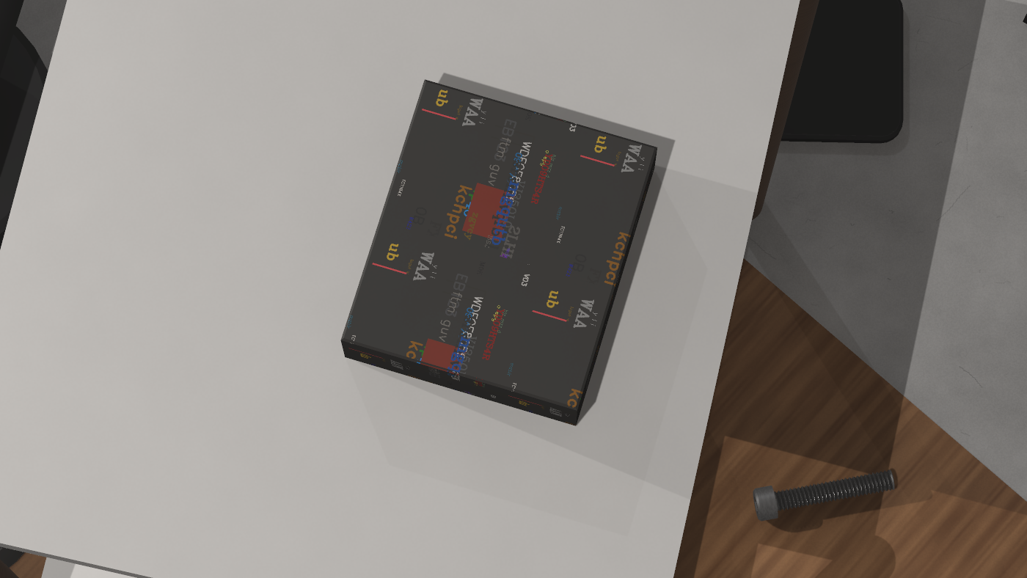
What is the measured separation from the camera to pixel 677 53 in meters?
1.163

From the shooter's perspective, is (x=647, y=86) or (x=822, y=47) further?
(x=822, y=47)

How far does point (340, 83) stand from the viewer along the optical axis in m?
1.161

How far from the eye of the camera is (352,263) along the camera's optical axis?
1148mm

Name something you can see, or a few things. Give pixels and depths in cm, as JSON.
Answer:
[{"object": "bolt", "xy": [818, 493], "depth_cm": 162.0}]

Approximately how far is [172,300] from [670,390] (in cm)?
16.6

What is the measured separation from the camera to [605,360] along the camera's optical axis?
3.741 feet

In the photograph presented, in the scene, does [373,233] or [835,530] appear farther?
[835,530]

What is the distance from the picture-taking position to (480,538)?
112.7cm

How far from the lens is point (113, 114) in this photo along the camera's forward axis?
115.9cm

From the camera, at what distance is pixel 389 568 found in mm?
1125

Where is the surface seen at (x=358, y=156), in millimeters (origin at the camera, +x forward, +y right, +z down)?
(1156, -51, -44)

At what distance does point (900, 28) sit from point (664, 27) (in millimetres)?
527

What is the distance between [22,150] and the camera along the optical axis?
1.634m

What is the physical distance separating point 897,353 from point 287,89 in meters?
0.558

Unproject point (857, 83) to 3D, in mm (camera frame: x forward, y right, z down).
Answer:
(1667, 165, -98)

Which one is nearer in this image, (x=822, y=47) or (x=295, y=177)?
(x=295, y=177)

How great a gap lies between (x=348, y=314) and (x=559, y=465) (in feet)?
0.280
